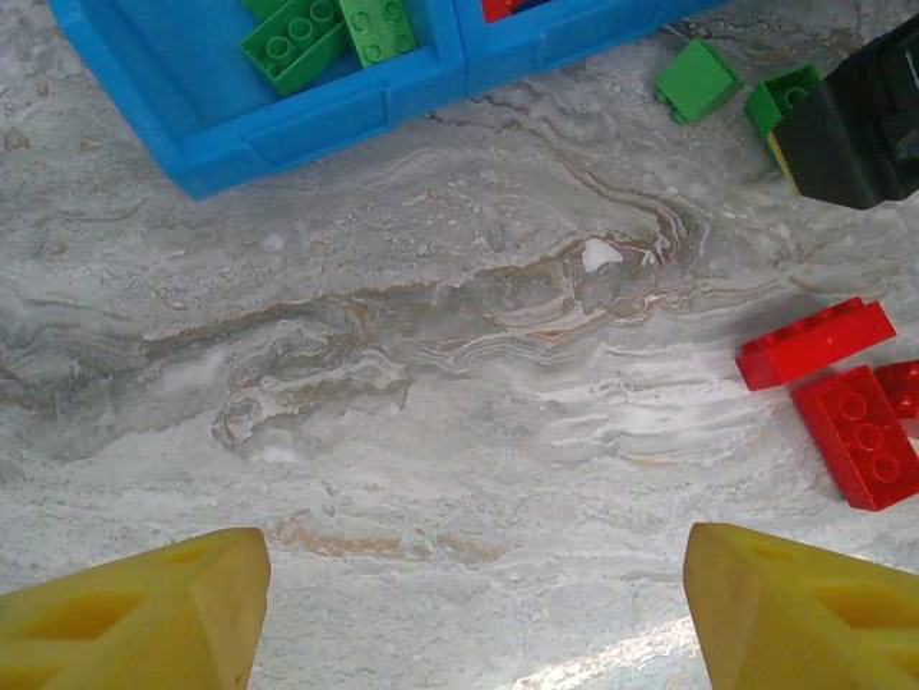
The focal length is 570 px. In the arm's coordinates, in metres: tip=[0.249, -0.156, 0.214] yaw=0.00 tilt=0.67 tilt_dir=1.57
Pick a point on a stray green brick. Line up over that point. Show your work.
Stray green brick: pixel (700, 82)
Going straight down, the gripper lands at: (473, 500)
Offset right in the image ≈ 0.124 m
Offset up in the image ≈ 0.220 m
Image right, in the arm's axes = (cos(yaw), sin(yaw)) = (cos(0.00), sin(0.00)) = (1.000, 0.000)
Image up, in the arm's axes = (-sin(yaw), cos(yaw)) = (0.000, 1.000)
Move = offset right · image right + offset up · image up = 0.124 · (1.000, 0.000) + 0.220 · (0.000, 1.000) = (0.124, 0.220) m
Target = tip + move = (0.249, -0.156) + (0.124, 0.220) = (0.373, 0.064) m
Length of the move = √(0.124² + 0.220²) = 0.253 m
Lined up already (within 0.02 m)? 0.253 ≥ 0.02, so no
